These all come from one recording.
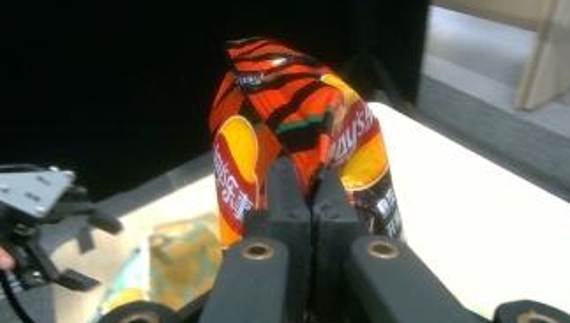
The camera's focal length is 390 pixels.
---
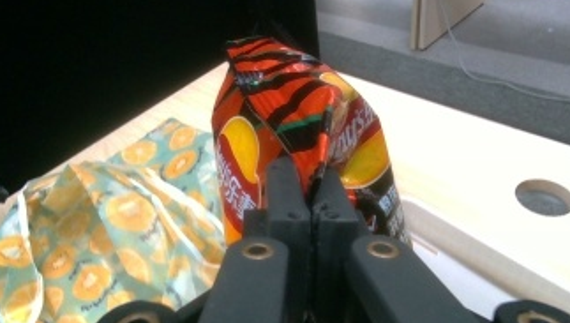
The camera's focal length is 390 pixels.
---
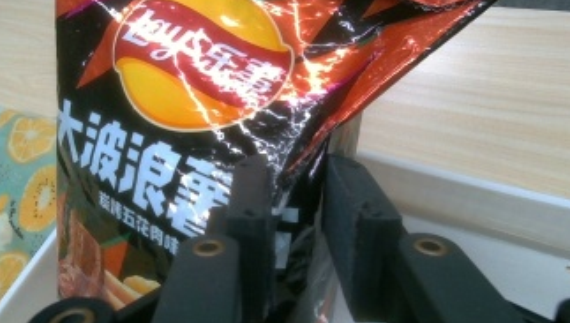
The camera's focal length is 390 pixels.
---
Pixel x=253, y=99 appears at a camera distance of 109 mm.
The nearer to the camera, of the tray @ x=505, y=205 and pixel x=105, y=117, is pixel x=105, y=117.
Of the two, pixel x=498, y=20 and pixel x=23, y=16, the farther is pixel x=23, y=16.
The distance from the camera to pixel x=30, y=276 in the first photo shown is 367 mm.
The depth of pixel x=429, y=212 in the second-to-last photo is 357 mm.
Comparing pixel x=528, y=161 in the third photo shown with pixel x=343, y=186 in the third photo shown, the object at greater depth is pixel x=528, y=161 in the third photo shown.
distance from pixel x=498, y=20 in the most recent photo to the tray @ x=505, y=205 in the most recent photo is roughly 191 mm
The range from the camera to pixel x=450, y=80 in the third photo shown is 290 mm.
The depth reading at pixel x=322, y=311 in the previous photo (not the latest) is 83 mm.
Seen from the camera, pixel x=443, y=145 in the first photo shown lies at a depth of 590 mm.
